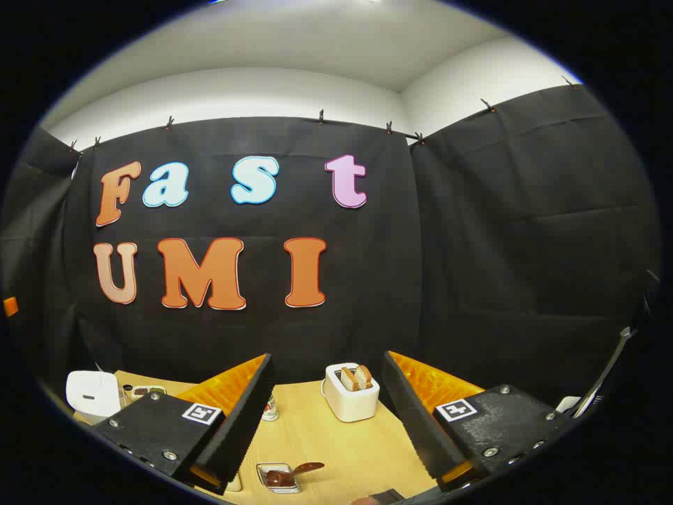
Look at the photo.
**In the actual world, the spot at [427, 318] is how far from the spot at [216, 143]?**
Roughly 48.5 in in a straight line.

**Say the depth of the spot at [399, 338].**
About 37.0 in.

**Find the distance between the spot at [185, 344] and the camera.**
I'd say 27.1 in.

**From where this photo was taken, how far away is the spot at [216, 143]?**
28.4 in, roughly.

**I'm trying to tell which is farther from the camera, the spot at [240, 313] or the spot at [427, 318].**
Probably the spot at [427, 318].

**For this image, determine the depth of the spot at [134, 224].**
The spot at [134, 224] sits about 24.4 in away.

